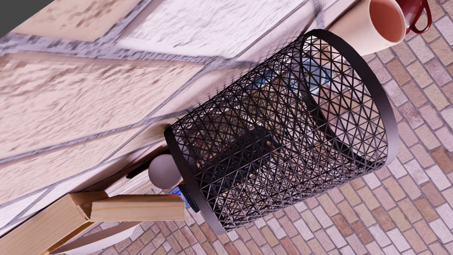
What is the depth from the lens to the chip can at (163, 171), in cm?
68.0
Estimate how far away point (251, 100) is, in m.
0.587
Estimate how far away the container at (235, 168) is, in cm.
66.9
